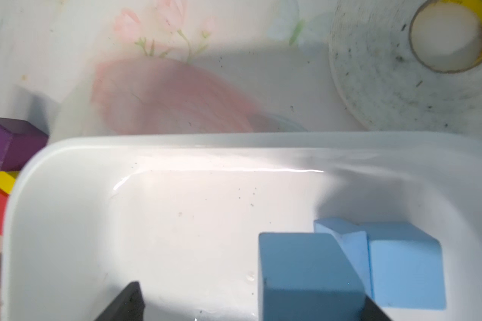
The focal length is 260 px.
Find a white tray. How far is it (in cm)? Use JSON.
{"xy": [156, 211], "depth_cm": 18.1}
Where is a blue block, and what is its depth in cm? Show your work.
Pixel: (310, 284)
Endpoints: (259, 298), (364, 298)
Size in the image = 364 - 259 = 105 px
True size: about 2.9 cm
Distance from the camera = focal length * true size / size in the image = 260 * 2.9 / 105 = 7.2 cm
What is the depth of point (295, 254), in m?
0.082
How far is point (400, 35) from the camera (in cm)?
14.8
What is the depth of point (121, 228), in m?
0.187
